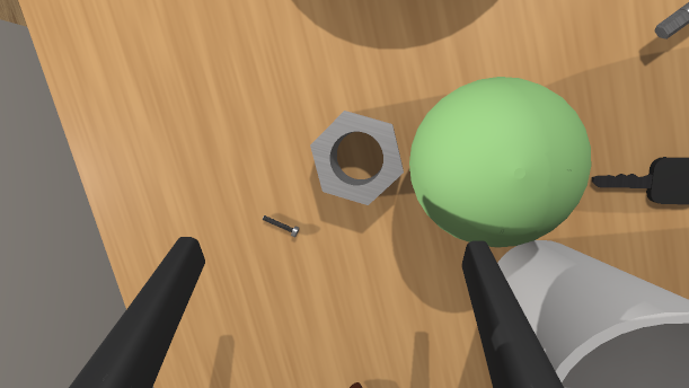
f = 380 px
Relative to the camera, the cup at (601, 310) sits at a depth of 10.4 cm.
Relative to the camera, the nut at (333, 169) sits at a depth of 17.5 cm.
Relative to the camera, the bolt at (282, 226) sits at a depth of 19.9 cm.
